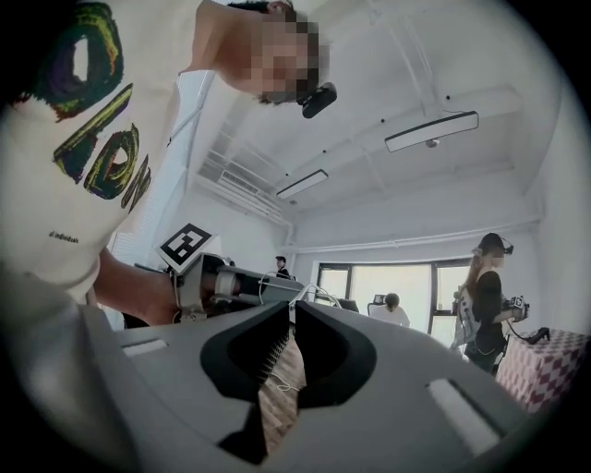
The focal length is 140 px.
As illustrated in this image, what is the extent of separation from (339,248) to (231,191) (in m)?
2.616

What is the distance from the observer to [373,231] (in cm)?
246.0

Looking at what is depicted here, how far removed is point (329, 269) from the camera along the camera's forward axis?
3.279 meters

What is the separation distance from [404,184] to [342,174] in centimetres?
127.1

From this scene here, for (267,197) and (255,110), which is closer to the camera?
(255,110)

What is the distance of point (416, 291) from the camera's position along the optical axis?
188.7 centimetres

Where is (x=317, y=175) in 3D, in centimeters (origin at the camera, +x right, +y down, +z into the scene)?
(30.6, -93.5, 202.7)

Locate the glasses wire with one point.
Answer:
[308, 290]

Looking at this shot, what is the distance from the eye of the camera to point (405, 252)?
208.2cm

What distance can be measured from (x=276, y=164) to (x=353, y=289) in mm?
3061

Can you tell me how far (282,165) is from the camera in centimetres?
267.9

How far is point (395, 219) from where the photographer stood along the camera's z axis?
2.221m

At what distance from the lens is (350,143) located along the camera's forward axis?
192.5 centimetres

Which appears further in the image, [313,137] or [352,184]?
[352,184]

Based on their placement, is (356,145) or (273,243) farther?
(273,243)

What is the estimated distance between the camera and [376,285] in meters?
2.445

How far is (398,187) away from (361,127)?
1.387 m

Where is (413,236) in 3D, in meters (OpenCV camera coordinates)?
(1.859, -0.002, 1.867)
